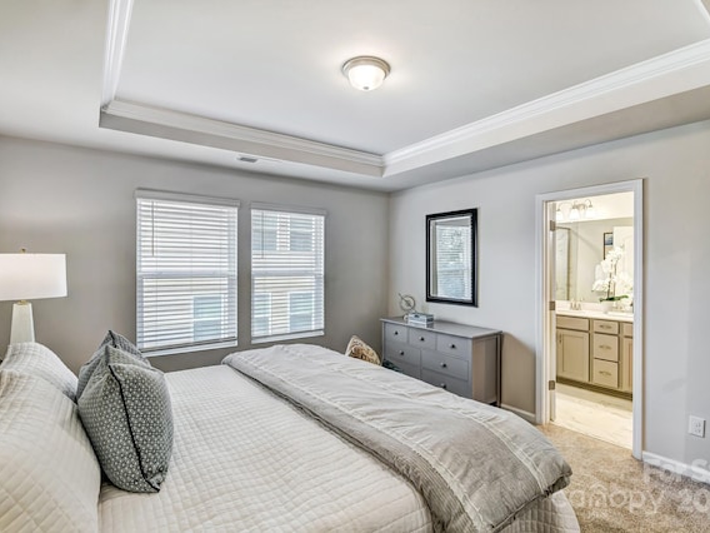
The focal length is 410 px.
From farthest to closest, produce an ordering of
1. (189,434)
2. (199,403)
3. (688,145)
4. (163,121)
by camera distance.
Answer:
(163,121)
(688,145)
(199,403)
(189,434)

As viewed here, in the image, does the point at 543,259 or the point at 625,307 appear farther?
the point at 625,307

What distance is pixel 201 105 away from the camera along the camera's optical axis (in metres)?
2.94

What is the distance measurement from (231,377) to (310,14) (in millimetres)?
2128

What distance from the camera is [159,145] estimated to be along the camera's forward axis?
3.27 m

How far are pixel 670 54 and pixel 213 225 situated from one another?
3631 mm

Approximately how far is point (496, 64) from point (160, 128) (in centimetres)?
239

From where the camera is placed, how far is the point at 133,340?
3.60 m

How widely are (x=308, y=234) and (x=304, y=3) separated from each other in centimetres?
287

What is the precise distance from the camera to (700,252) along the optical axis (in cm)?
255

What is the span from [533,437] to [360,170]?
3060 mm

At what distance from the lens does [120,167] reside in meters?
3.52

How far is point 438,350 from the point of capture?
12.9 feet

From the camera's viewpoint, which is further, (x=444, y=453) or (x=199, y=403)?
(x=199, y=403)

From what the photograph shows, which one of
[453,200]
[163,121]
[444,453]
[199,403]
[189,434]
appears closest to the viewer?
[444,453]

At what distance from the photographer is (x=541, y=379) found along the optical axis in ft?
11.5

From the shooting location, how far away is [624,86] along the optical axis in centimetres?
237

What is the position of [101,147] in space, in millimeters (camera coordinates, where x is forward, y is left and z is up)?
(3353, 2022, 957)

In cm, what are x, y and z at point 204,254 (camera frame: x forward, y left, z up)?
(389, 141, 11)

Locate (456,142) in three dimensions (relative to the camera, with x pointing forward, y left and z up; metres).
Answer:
(3.45, -0.88, 1.07)

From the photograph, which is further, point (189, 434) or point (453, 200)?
point (453, 200)

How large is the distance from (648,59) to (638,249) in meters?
1.29

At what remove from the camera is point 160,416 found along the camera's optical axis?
4.95ft
